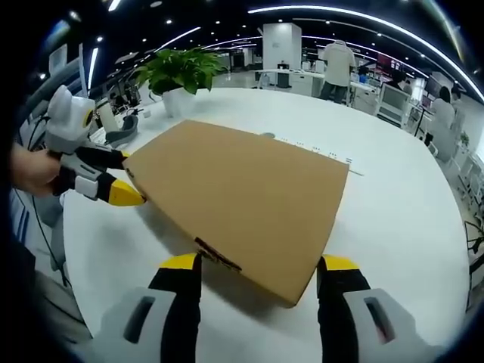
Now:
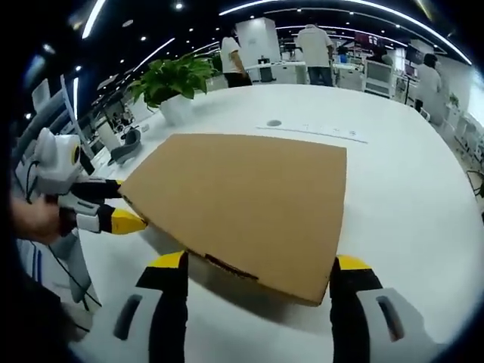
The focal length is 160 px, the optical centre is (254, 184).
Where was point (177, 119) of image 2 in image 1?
[176, 113]
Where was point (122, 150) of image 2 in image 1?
[116, 135]
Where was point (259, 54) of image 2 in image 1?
[280, 58]
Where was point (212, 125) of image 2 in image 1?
hidden
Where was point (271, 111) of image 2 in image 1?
[271, 121]
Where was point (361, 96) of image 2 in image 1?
[371, 120]
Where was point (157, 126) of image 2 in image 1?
[158, 115]
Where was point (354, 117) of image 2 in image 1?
[358, 142]
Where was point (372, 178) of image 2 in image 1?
[359, 219]
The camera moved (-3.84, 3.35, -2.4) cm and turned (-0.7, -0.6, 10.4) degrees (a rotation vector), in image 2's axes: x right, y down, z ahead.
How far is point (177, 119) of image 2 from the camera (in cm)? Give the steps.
In image 1: (176, 113)
Lens distortion: too large to triangulate
Depth: about 59.6 cm
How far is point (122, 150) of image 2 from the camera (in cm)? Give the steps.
In image 1: (116, 135)
Lens distortion: too large to triangulate
Depth: about 41.7 cm
